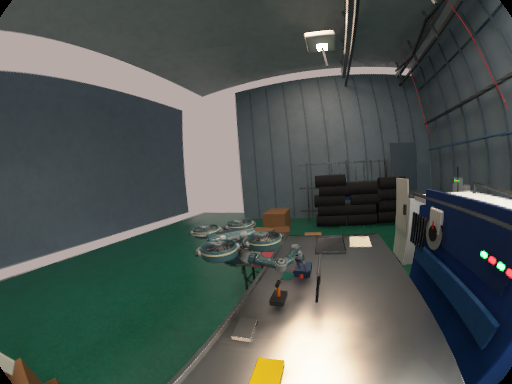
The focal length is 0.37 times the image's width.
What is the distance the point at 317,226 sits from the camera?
5.616m

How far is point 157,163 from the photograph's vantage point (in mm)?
8435

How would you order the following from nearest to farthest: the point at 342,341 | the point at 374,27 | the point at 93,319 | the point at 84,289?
the point at 342,341
the point at 93,319
the point at 84,289
the point at 374,27

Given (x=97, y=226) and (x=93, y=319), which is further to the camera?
(x=97, y=226)

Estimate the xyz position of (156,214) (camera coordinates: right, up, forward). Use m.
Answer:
(-4.896, -1.107, 8.267)

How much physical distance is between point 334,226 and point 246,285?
3.941m

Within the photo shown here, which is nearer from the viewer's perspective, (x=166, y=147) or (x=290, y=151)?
(x=290, y=151)

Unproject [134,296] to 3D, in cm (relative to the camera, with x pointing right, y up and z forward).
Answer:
(-202.6, -174.2, 231.3)

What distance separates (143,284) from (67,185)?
507.5cm

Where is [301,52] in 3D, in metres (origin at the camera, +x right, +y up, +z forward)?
(1.610, 4.937, 5.198)

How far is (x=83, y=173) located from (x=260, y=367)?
7.749 metres

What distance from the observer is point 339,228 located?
207.79 inches

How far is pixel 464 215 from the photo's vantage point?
696mm

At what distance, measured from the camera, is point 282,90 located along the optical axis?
6796 mm

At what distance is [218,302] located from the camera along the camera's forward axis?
7.784 feet

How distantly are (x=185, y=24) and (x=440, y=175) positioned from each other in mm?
9307

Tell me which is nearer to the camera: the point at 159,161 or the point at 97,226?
the point at 97,226

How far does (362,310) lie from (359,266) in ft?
2.130

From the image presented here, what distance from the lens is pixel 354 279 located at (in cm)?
131.2

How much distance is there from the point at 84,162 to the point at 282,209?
7448 millimetres

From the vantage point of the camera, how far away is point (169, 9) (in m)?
2.611

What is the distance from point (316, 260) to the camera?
1.796 m

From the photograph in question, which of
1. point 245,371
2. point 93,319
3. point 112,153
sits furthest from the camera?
point 112,153
